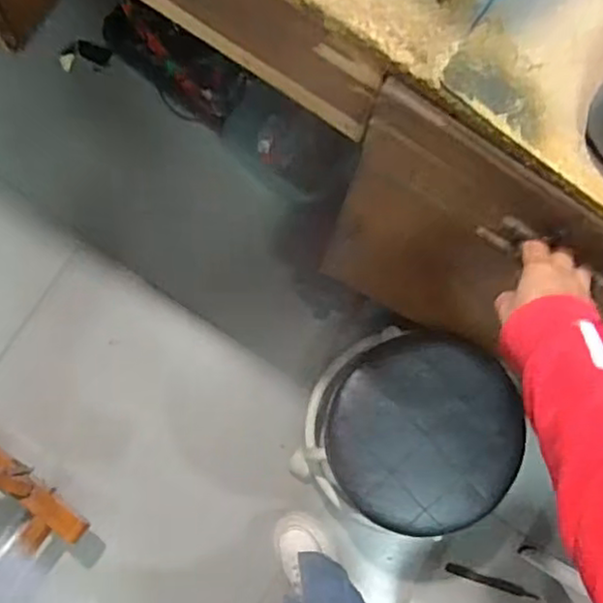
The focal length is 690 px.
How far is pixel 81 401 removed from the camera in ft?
3.99

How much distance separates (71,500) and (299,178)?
0.67 metres

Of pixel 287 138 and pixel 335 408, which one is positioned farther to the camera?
pixel 287 138

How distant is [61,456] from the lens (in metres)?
1.20

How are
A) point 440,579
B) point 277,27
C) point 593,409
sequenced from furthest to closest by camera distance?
point 440,579 → point 277,27 → point 593,409

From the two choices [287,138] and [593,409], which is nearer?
[593,409]

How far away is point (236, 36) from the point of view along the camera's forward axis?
0.61m

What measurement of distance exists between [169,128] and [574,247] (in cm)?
76.7

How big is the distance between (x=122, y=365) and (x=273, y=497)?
35.5cm

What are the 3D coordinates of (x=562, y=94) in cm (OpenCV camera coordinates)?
(17.1, -12.9, 47.2)

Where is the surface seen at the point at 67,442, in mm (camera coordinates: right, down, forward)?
(-406, 254, 1200)

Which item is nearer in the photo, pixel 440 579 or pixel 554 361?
pixel 554 361

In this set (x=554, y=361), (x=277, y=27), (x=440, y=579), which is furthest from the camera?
(x=440, y=579)

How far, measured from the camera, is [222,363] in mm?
1248

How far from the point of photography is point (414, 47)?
1.576 feet

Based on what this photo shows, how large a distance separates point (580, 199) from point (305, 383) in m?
0.78

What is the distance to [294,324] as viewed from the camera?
3.967 feet

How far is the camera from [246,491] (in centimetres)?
123.5

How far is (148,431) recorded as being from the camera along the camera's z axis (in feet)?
4.05

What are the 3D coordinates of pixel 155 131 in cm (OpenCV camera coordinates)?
(-22.2, -24.9, 114.6)

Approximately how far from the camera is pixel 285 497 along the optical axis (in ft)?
4.00

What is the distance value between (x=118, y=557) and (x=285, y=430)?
373 millimetres

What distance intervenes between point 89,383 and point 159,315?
6.70 inches
